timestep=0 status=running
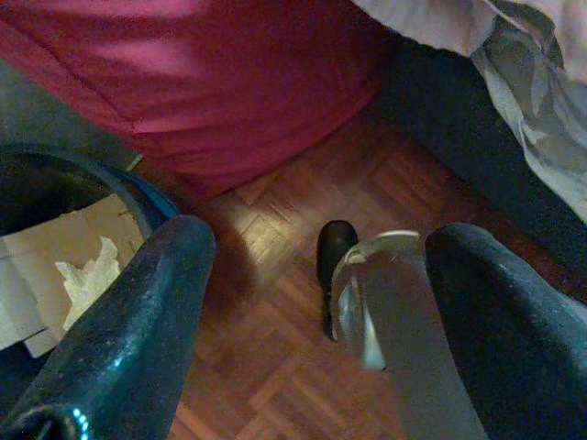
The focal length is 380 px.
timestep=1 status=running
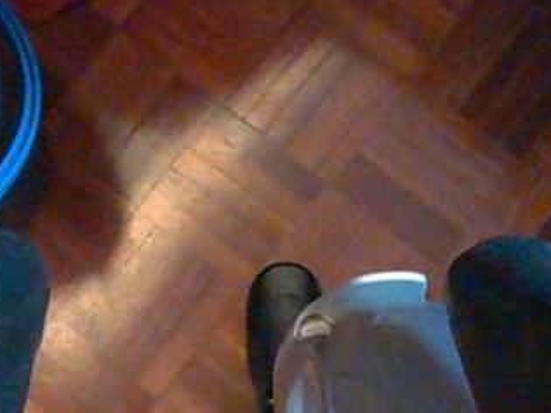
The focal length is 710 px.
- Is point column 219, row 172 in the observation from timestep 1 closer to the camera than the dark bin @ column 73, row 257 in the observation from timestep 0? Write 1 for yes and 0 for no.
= 0
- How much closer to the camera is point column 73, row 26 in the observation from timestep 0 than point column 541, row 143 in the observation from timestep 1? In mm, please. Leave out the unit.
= 417
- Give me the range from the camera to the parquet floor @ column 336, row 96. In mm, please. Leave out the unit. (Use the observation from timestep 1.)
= 644
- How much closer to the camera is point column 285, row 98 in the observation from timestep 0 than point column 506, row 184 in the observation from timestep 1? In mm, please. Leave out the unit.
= 213
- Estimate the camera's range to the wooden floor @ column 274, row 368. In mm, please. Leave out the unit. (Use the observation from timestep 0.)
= 601
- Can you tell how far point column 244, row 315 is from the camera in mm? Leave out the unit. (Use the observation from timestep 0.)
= 608
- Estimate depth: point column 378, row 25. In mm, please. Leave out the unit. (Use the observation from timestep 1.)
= 655
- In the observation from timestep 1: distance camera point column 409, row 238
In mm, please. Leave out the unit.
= 634
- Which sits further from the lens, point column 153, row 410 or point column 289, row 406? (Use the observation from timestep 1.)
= point column 153, row 410
